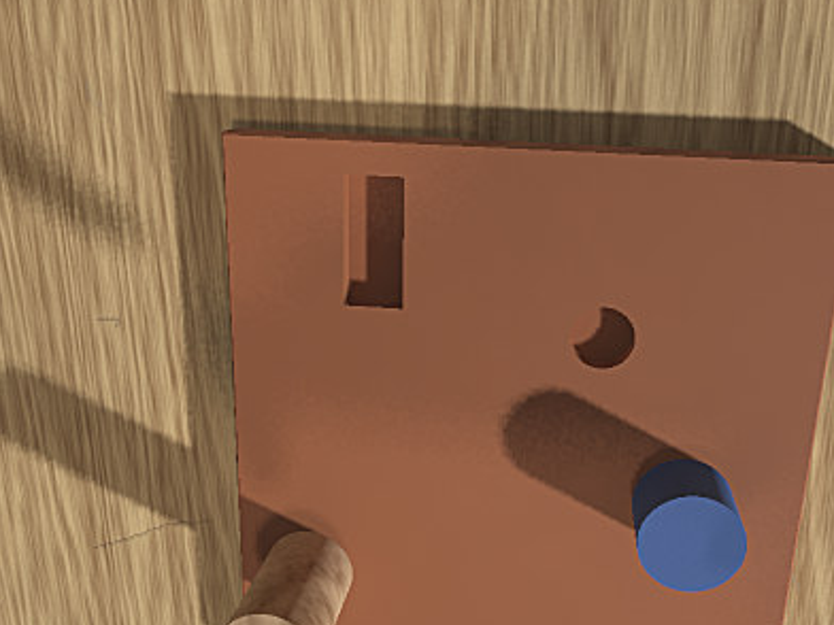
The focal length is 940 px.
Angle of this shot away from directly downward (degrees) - 19°
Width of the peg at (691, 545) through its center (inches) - 0.8 in
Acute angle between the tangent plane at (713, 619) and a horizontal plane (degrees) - 0°
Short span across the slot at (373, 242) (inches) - 0.5 in
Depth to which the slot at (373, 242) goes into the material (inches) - 0.2 in
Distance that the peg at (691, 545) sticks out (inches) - 0.7 in
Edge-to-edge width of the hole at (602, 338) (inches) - 0.5 in
